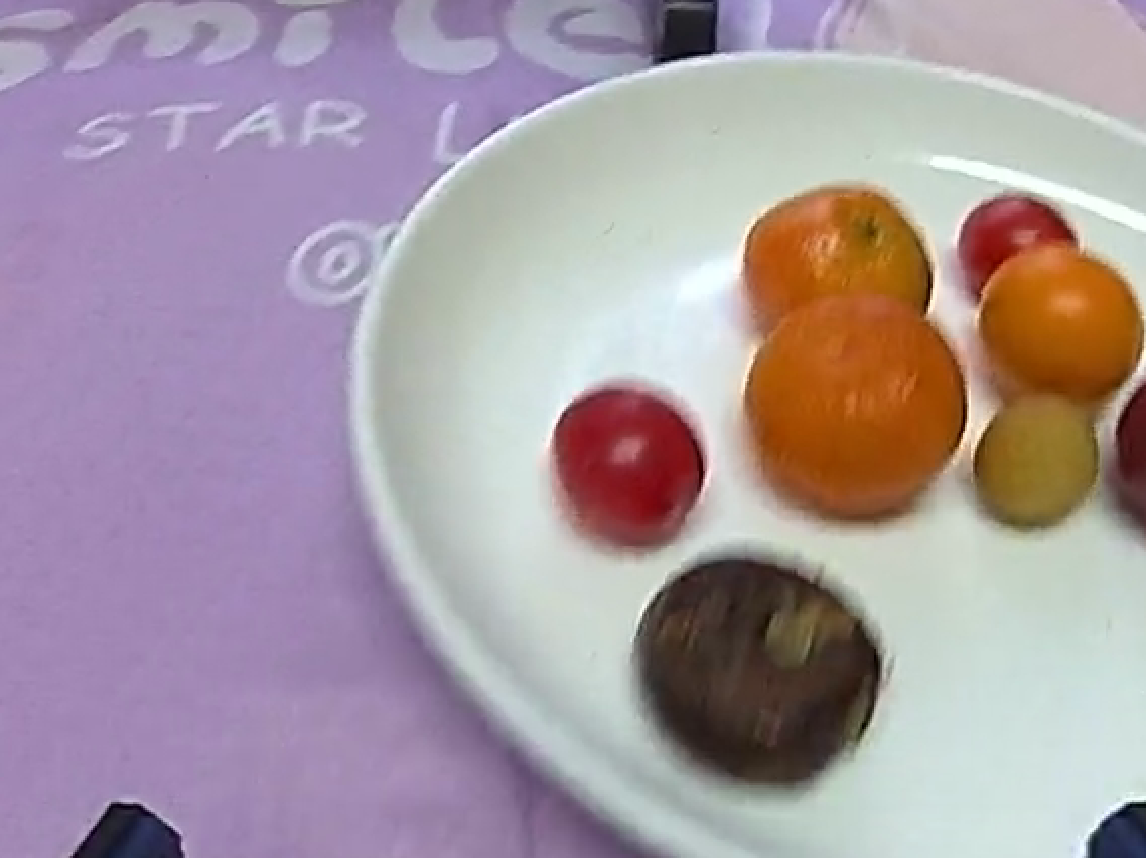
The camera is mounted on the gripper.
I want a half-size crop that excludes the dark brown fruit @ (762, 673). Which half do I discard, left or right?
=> right
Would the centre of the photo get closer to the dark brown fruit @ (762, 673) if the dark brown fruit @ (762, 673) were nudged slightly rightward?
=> no
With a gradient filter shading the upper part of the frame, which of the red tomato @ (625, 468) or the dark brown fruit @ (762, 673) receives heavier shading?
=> the red tomato
